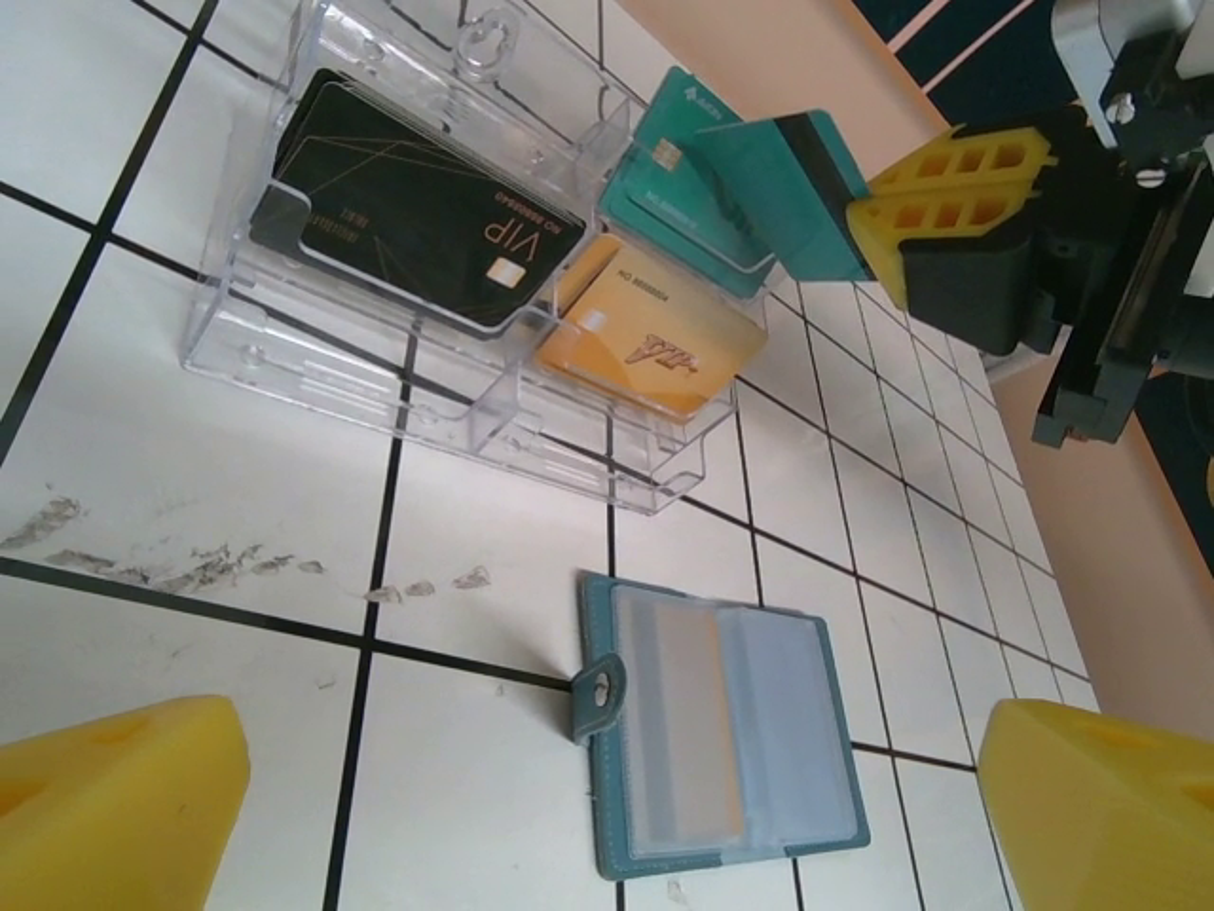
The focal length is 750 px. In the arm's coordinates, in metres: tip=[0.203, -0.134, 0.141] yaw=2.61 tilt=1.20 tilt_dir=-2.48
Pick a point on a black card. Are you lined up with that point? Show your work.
Black card: at (414, 217)
Where the gripper would land if lowered vertically: (218, 831)
Error right in the picture ≈ -0.008 m (as if seen from straight overhead; perspective puts the point's pixel right of the landing spot)
Error up in the picture ≈ 0.160 m
Picture right, in the arm's axes = (cos(yaw), sin(yaw)) = (cos(2.61), sin(2.61)) = (-0.862, 0.507)
Picture up, in the arm's axes = (-sin(yaw), cos(yaw)) = (-0.507, -0.862)
Move = error right × picture right + error up × picture up = -0.008 × (-0.862, 0.507) + 0.160 × (-0.507, -0.862) = (-0.074, -0.142) m
Goal = tip + move = (0.203, -0.134) + (-0.074, -0.142) = (0.129, -0.276) m
Distance to move = √((-0.074)² + (-0.142)²) = 0.160 m
Lined up (within 0.02 m)? 0.160 ≥ 0.02, so no
